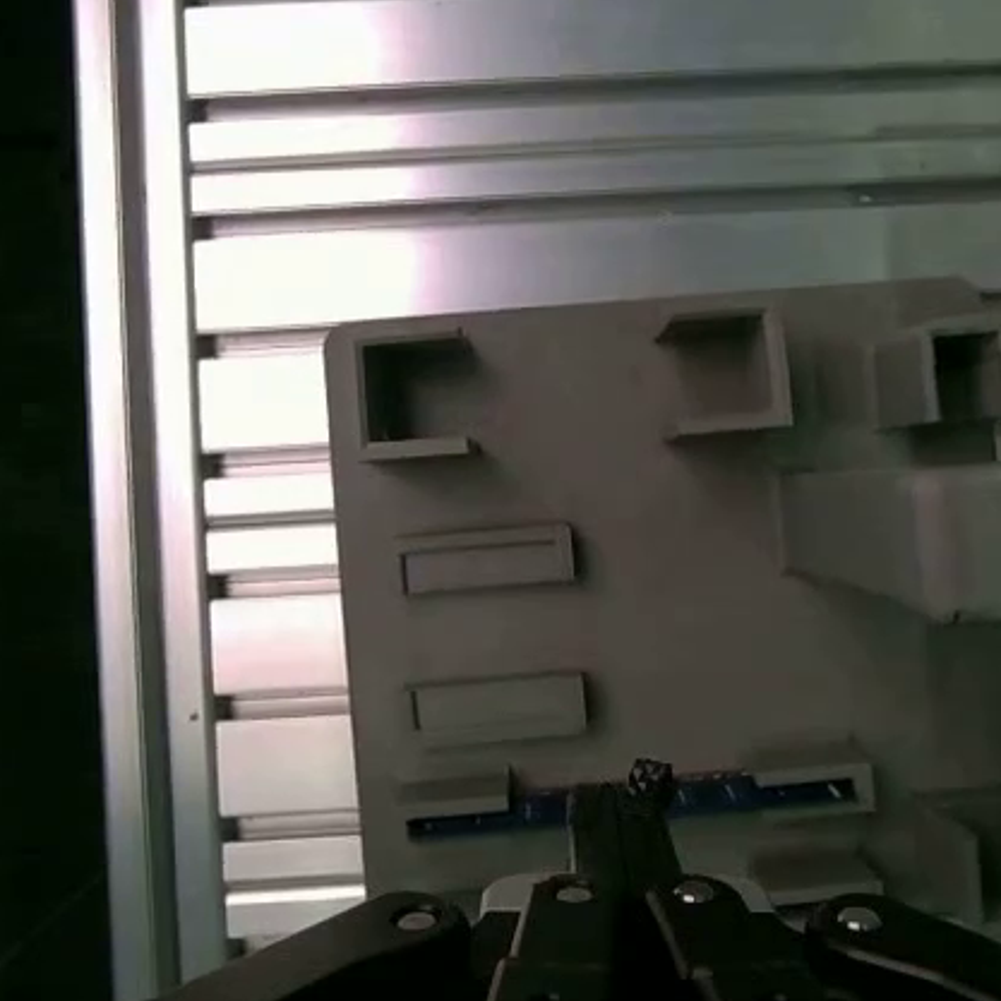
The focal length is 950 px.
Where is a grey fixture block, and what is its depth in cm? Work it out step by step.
Position in the image: (961, 543)
Edge pixels: (924, 469), (929, 621)
Span in the image = √((929 - 924)² + (621 - 469)²) = 152 px
Physical span ≈ 2.8 cm
Distance = focal length · physical span / span in the image = 950 · 2.8 / 152 = 17.5 cm
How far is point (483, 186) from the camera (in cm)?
31.7
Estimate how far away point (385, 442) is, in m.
0.269
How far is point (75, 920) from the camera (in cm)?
108.3
